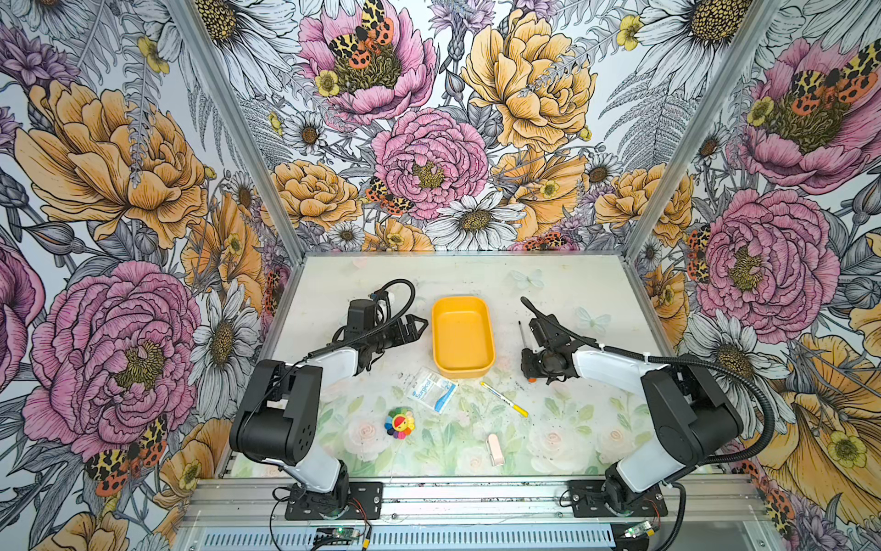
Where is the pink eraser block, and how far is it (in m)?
(497, 455), 0.791 m
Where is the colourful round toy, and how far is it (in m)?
(400, 422), 0.849 m
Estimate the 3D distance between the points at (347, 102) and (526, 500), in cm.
104.0
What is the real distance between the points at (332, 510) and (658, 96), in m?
1.208
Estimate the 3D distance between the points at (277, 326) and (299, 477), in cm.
64.2
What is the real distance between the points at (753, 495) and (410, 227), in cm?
113.0
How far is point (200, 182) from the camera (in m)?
0.793
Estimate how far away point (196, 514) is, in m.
0.743
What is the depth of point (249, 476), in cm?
79.0
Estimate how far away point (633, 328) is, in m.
1.050
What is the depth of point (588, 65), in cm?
82.7
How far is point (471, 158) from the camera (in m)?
1.005
